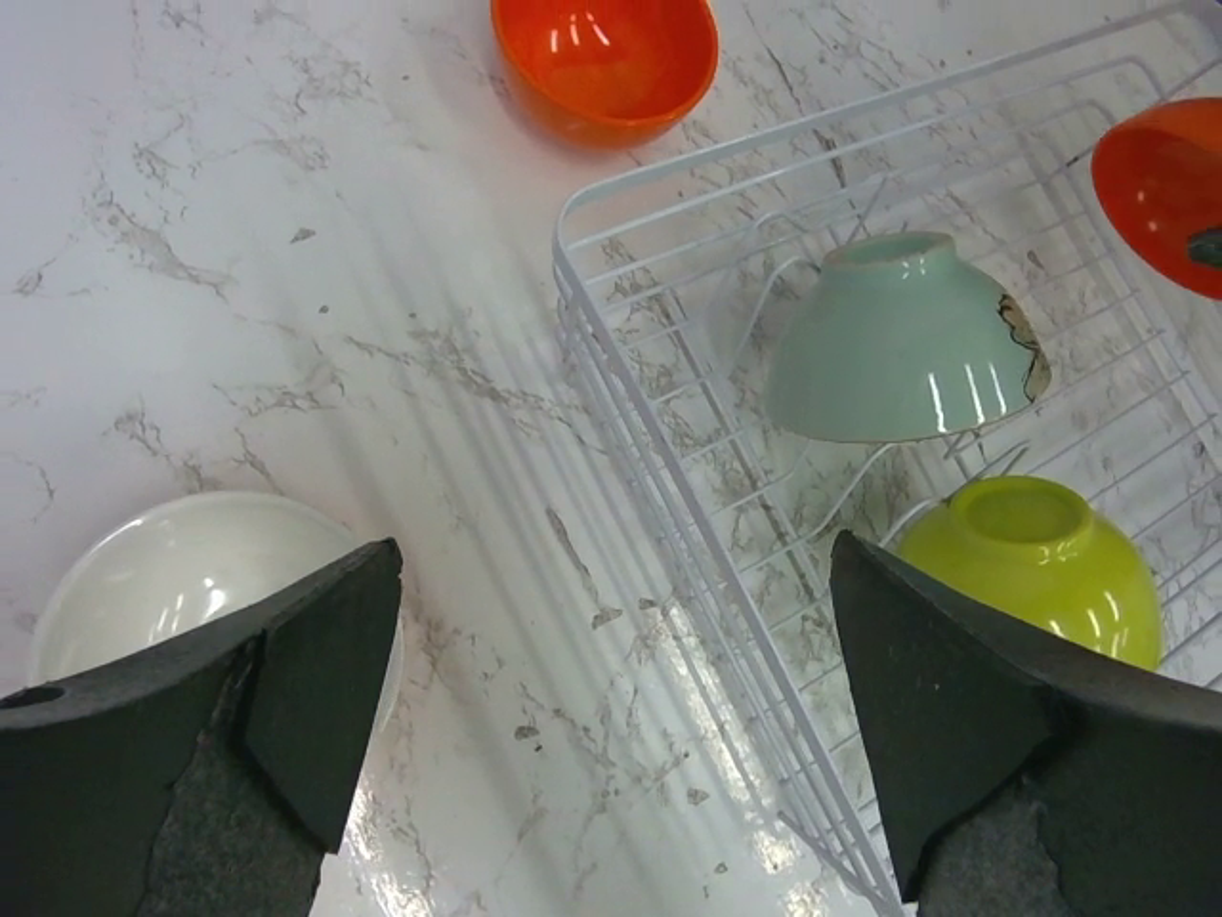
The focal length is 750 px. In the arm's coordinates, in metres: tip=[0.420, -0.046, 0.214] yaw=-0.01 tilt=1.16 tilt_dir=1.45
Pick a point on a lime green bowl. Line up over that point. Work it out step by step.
Lime green bowl: at (1016, 543)
Going straight down, the gripper lands at: (511, 615)
Offset right in the picture ~ 0.183 m
Offset up in the picture ~ 0.023 m
Picture right, in the arm's axes = (cos(yaw), sin(yaw)) = (cos(-0.01), sin(-0.01)) = (1.000, -0.010)
Picture up, in the arm's axes = (-sin(yaw), cos(yaw)) = (0.010, 1.000)
Move = offset right * picture right + offset up * picture up = 0.183 * (1.000, -0.010) + 0.023 * (0.010, 1.000) = (0.183, 0.021) m
Goal = tip + move = (0.420, -0.046) + (0.183, 0.021) = (0.603, -0.025) m
Length of the move = sqrt(0.183**2 + 0.021**2) = 0.184 m
Lined up already (within 0.02 m)? 0.184 >= 0.02, so no
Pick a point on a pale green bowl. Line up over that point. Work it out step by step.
Pale green bowl: at (909, 344)
Going straight down, the gripper lands at: (511, 615)
Offset right in the picture ~ 0.133 m
Offset up in the picture ~ 0.094 m
Picture right, in the arm's axes = (cos(yaw), sin(yaw)) = (cos(-0.01), sin(-0.01)) = (1.000, -0.010)
Picture up, in the arm's axes = (-sin(yaw), cos(yaw)) = (0.010, 1.000)
Move = offset right * picture right + offset up * picture up = 0.133 * (1.000, -0.010) + 0.094 * (0.010, 1.000) = (0.134, 0.093) m
Goal = tip + move = (0.420, -0.046) + (0.134, 0.093) = (0.554, 0.047) m
Length of the move = sqrt(0.134**2 + 0.093**2) = 0.163 m
Lined up already (within 0.02 m)? 0.163 >= 0.02, so no
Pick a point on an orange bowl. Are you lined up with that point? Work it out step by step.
Orange bowl: at (608, 71)
Going straight down, the gripper lands at: (511, 615)
Offset right in the picture ~ 0.035 m
Offset up in the picture ~ 0.273 m
Picture right, in the arm's axes = (cos(yaw), sin(yaw)) = (cos(-0.01), sin(-0.01)) = (1.000, -0.010)
Picture up, in the arm's axes = (-sin(yaw), cos(yaw)) = (0.010, 1.000)
Move = offset right * picture right + offset up * picture up = 0.035 * (1.000, -0.010) + 0.273 * (0.010, 1.000) = (0.038, 0.273) m
Goal = tip + move = (0.420, -0.046) + (0.038, 0.273) = (0.458, 0.227) m
Length of the move = sqrt(0.038**2 + 0.273**2) = 0.276 m
Lined up (within 0.02 m)? 0.276 >= 0.02, so no
